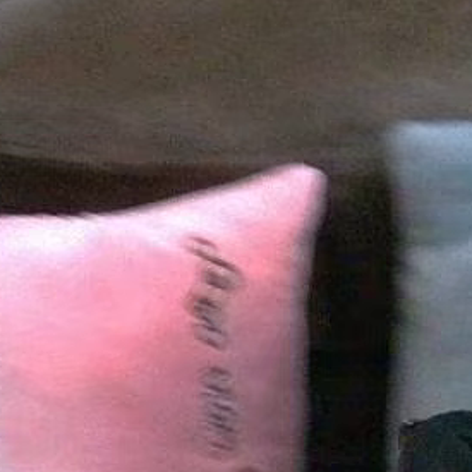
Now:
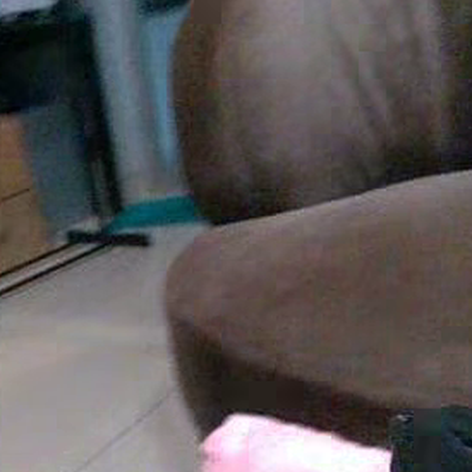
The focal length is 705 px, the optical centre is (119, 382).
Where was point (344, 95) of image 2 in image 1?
out of view
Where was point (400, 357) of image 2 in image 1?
[113, 117]
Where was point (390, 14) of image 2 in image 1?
out of view
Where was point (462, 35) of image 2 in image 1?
out of view
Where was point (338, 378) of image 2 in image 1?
[56, 151]
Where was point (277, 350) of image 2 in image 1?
out of view
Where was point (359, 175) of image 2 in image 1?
out of view
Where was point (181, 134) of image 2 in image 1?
out of view
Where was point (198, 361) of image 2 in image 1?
out of view
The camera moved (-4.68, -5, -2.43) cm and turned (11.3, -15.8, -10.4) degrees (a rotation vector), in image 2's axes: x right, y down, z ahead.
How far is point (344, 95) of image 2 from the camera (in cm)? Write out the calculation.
In image 1: out of view, so can't triangulate
Depth by eye ~ 79.9 cm
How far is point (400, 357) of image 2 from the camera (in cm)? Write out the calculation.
In image 1: (113, 117)
Lens distortion: small
Corrected for the turn = (113, 117) rotated by (-11.3, 15.8, 10.4) degrees = (343, 279)
Parallax in y = 279 - 357 = -78 px
Pixels from centre = 279 - 382 = -103 px
Depth = (focal length * move down - pixels from centre * move ahead) / parallax = (705 * (-5) - (-103) * (-2.43)) / (-78) = (-3525 - 250.29) / (-78) = -3775.29 / (-78) = 48.4 cm
